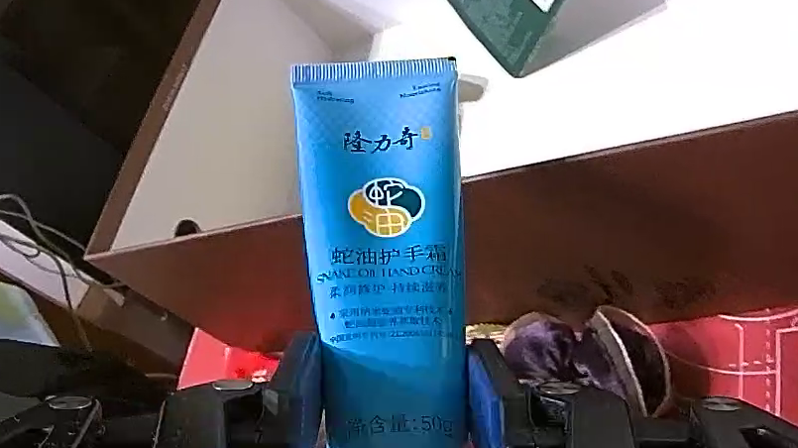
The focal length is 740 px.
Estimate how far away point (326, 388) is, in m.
0.118
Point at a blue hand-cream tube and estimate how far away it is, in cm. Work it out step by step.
Location: (384, 246)
Endpoints: (313, 313), (464, 307)
Apparent size = √((464 - 313)² + (313 - 307)²) = 151 px
Real size ≈ 2.4 cm
Distance from the camera = focal length × real size / apparent size = 740 × 2.4 / 151 = 11.8 cm
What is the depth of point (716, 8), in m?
0.355
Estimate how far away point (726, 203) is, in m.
0.210
